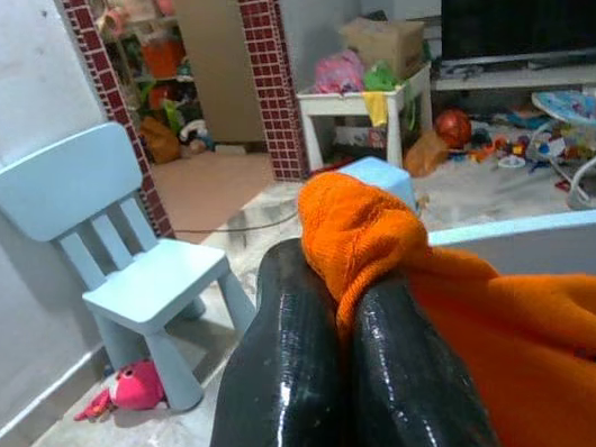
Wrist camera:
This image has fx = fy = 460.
How far from the camera would you say the orange shirt at x=523, y=341 is? [cm] Round it.
11 cm.

Compute the depth of the point at x=120, y=165 in camera coordinates. [cm] Round it.
125 cm.

Tell me how far into the scene the point at x=41, y=66 sits, measured from the camera. [cm] Round it.
112 cm.

The orange shirt at x=523, y=341 to the point at x=193, y=430, how far? [cm] Round it.
113 cm.

The point at x=192, y=411 and the point at x=120, y=165: distance? [cm] Round it.
67 cm.

the depth at the point at x=63, y=20? [cm] Round it.
115 cm.

